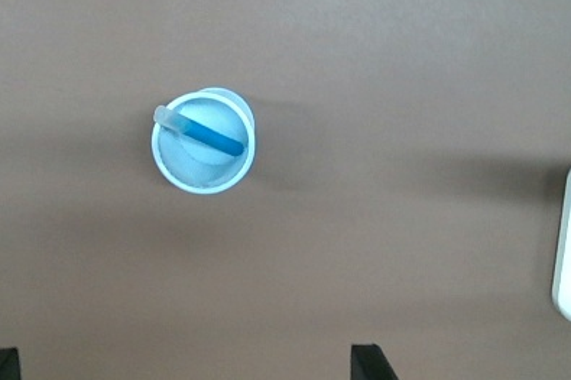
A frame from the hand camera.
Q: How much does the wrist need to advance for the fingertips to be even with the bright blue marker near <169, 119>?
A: 315 millimeters
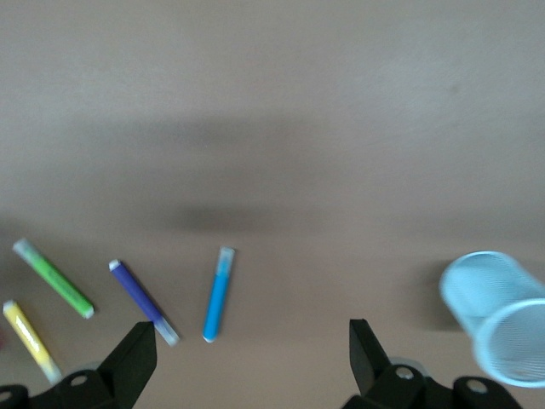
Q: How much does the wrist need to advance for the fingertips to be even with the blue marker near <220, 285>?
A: 234 millimeters
